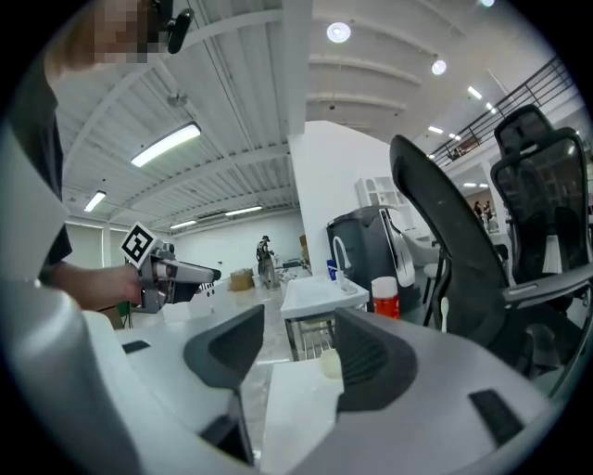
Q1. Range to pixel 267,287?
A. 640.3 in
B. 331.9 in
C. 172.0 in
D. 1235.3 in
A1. C

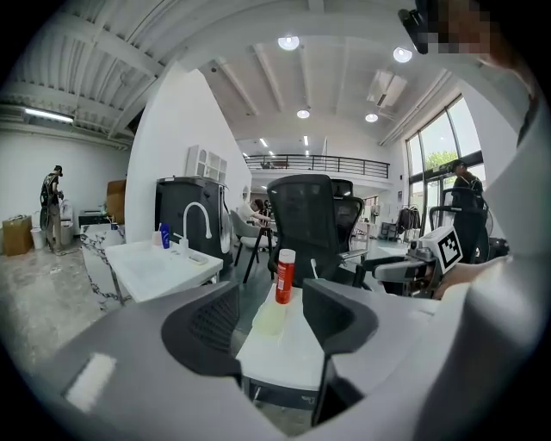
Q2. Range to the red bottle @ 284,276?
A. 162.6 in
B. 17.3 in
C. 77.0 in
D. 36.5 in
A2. B

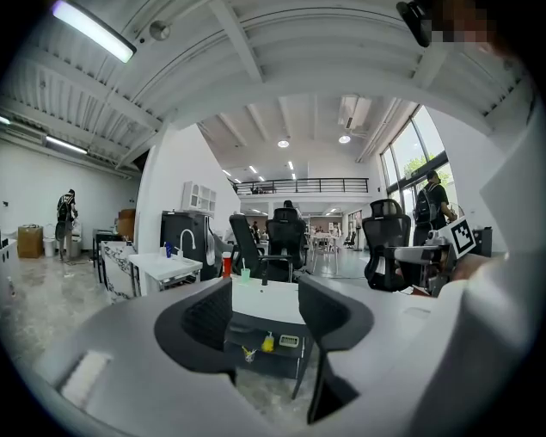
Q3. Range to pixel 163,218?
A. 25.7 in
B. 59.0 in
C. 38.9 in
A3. B

